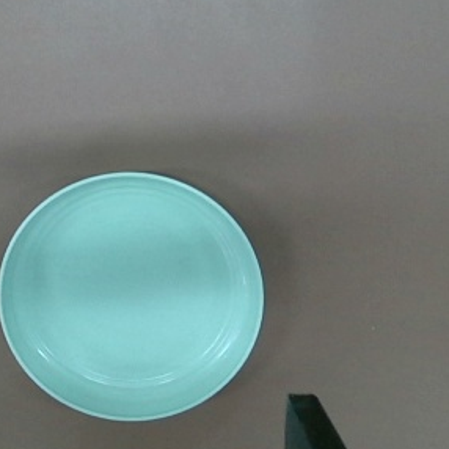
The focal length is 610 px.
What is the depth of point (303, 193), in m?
0.462
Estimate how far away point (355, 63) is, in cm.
44.2
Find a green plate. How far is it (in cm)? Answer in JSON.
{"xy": [132, 284], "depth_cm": 47.3}
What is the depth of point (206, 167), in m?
0.459
